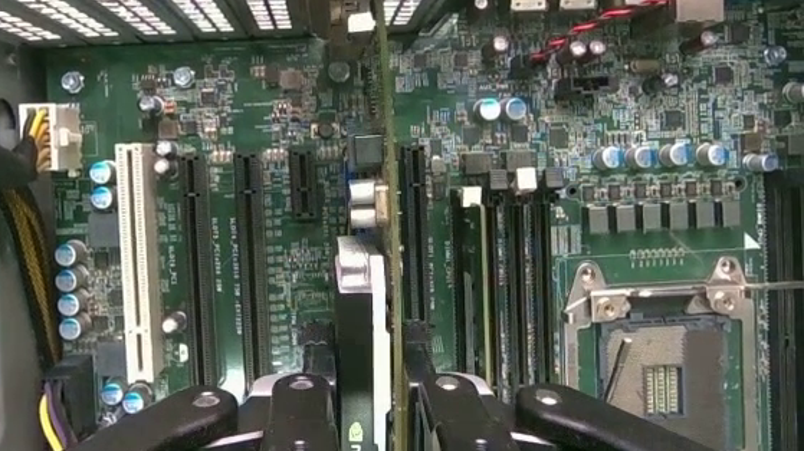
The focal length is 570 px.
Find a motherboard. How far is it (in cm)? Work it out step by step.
Pixel: (578, 197)
Opposite edges: (53, 187), (768, 235)
Span in the image = √((768 - 53)² + (235 - 187)²) = 717 px
Actual span ≈ 27.9 cm
Depth = focal length × actual span / span in the image = 570 × 27.9 / 717 = 22.2 cm
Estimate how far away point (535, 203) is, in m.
0.212
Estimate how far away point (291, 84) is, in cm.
21.4
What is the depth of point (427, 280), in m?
0.215
